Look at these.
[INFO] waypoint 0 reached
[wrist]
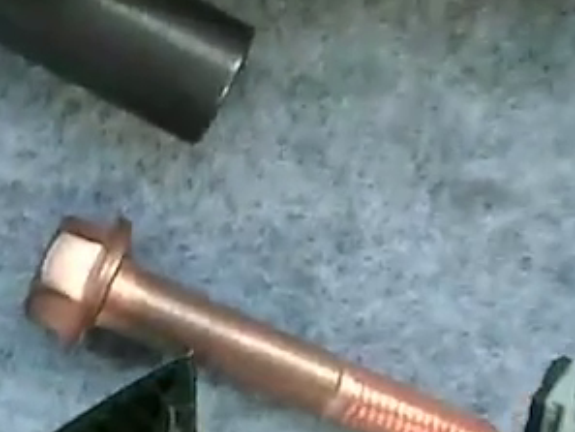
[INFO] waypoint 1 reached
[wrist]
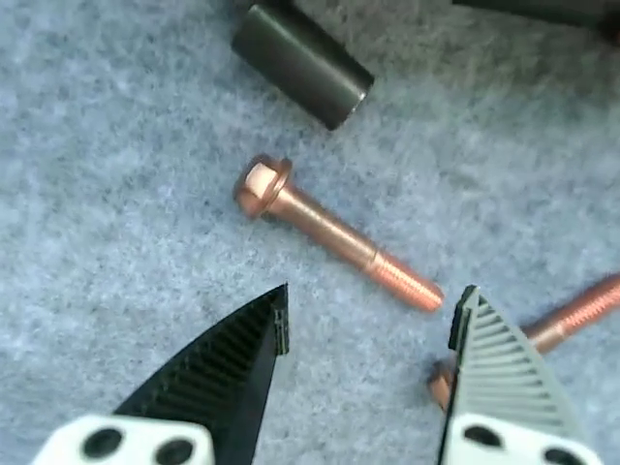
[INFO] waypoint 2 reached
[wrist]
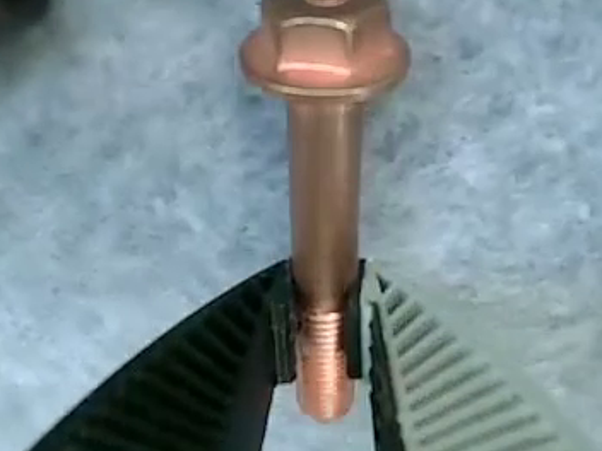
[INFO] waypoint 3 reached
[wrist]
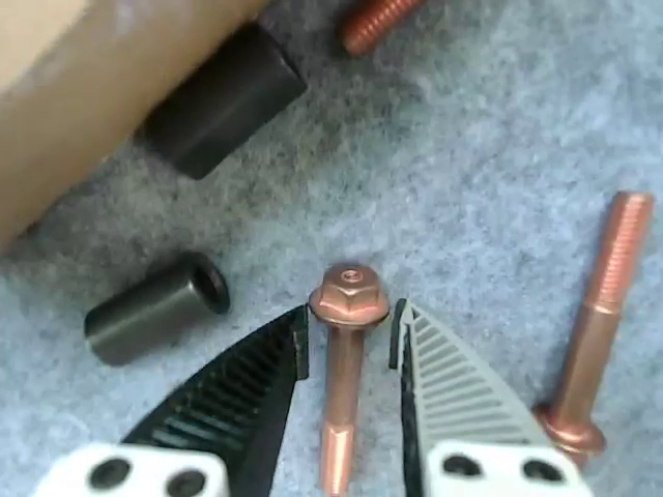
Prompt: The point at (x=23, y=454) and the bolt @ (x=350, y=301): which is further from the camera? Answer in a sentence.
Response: My answer is the point at (x=23, y=454).

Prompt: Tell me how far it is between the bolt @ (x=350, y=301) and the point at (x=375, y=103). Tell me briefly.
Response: approx 4.8 centimetres

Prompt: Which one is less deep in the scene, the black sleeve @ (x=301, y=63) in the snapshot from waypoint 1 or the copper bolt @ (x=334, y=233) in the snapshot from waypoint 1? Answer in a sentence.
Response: The closer one is the black sleeve.

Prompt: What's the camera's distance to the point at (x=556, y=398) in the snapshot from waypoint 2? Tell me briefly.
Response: Maybe 14.4 centimetres.

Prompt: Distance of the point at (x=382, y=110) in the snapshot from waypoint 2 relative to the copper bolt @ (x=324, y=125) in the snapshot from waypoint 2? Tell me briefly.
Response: roughly 1.4 centimetres

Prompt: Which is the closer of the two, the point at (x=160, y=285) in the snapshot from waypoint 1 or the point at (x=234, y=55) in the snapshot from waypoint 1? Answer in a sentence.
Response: The point at (x=234, y=55) in the snapshot from waypoint 1 is nearer the lens.

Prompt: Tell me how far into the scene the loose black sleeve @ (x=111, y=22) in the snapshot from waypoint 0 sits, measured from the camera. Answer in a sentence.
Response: It's roughly 10.9 centimetres from the lens.

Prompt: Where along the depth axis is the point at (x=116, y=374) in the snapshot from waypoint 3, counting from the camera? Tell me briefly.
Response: About 13.9 centimetres from the camera.

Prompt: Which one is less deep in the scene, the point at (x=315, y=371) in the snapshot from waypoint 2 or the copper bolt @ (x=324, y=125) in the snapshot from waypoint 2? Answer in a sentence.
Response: The copper bolt @ (x=324, y=125) in the snapshot from waypoint 2 is in front.

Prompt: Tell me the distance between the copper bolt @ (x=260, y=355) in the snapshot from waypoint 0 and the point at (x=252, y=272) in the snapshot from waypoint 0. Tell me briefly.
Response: Around 1.3 centimetres, point to point.

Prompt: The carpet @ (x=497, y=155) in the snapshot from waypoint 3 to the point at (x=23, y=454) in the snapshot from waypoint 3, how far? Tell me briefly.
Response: approx 17.0 centimetres

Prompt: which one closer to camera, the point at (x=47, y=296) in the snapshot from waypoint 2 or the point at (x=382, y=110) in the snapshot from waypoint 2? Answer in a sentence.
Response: The point at (x=382, y=110) in the snapshot from waypoint 2 is closer to the camera.

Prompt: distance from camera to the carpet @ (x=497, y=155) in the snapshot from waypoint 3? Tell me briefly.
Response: Looks like 11.3 centimetres.

